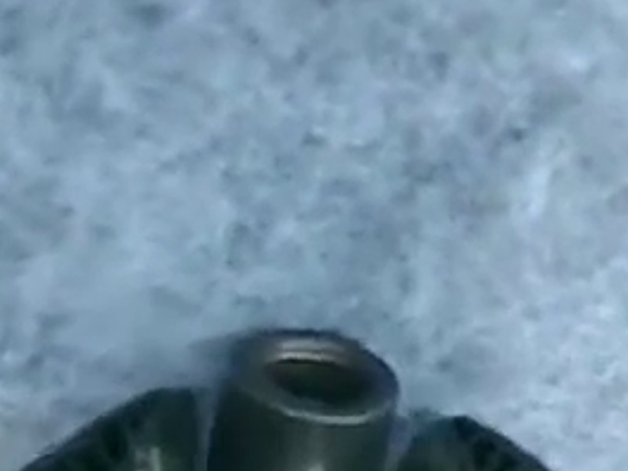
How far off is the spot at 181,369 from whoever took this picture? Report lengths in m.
0.115
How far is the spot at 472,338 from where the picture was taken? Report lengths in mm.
113
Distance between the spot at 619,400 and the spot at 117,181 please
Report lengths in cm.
5.8
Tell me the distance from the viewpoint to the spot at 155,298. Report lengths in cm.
11.2
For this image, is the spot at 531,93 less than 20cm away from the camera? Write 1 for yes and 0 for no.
1
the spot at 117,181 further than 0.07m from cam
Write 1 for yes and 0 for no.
1
